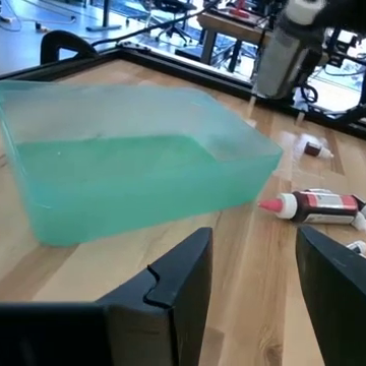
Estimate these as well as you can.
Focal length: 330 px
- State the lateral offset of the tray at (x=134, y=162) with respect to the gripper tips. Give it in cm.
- left by 12.2 cm
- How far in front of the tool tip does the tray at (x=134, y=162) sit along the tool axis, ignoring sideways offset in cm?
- 28.6 cm
